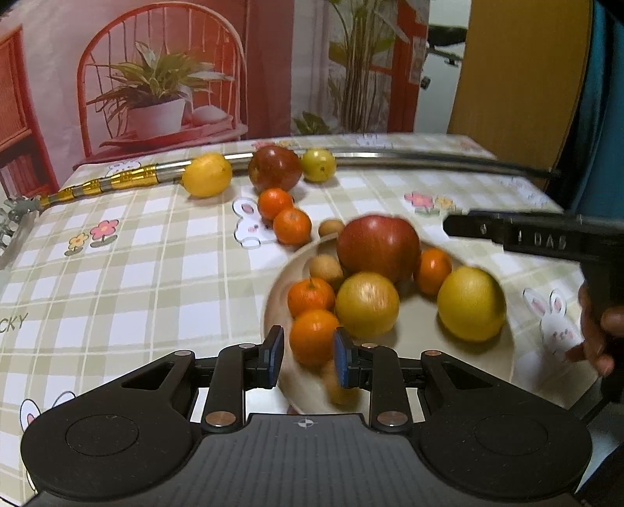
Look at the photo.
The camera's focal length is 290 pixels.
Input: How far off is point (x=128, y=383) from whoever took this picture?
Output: 68 millimeters.
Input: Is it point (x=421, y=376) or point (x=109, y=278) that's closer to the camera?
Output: Point (x=421, y=376).
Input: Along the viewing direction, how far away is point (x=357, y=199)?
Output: 358 millimeters.
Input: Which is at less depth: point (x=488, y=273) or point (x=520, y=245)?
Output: Point (x=520, y=245).
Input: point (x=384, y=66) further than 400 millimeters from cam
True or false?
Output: True.
